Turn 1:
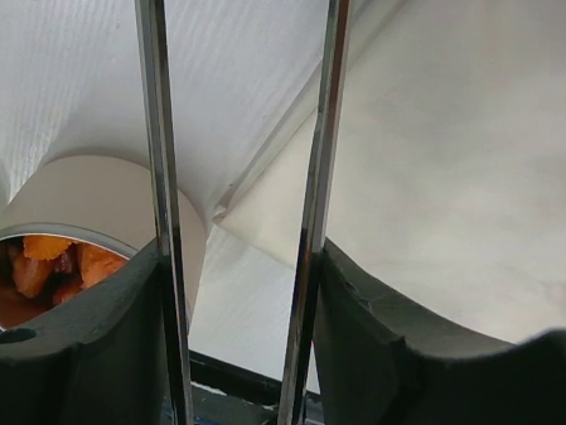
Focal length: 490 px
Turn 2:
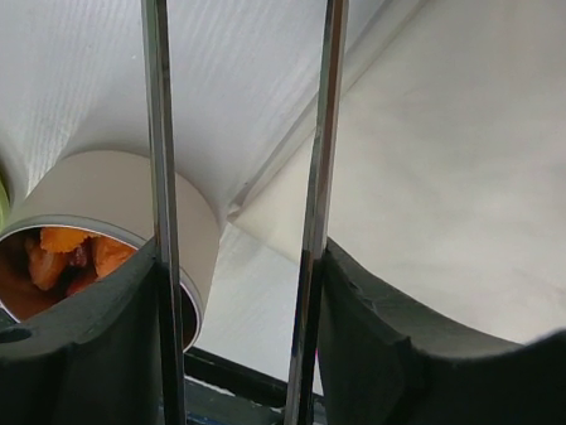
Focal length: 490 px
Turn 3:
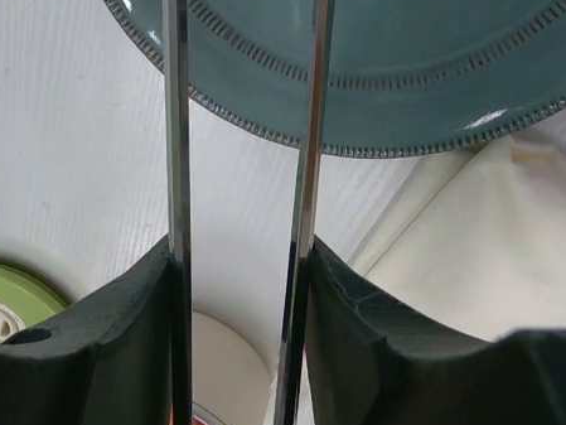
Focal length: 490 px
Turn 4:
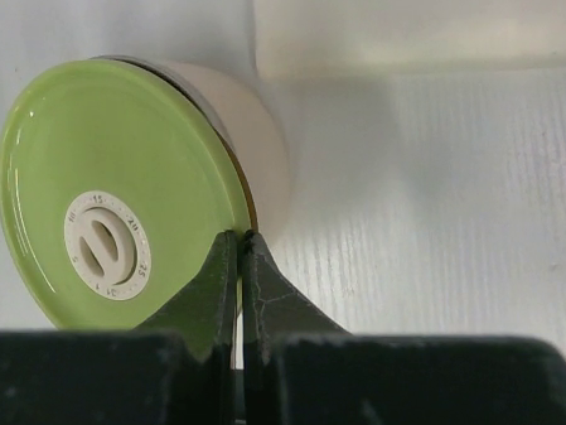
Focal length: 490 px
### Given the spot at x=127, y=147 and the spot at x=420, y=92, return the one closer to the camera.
the spot at x=127, y=147

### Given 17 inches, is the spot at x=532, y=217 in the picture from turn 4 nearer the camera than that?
yep

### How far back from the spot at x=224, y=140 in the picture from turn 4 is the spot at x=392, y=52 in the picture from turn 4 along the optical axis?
around 2.0 inches

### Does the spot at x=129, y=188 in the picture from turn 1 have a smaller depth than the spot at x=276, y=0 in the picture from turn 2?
nope

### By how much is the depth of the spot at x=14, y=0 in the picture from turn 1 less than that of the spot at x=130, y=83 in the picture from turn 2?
1.3 inches

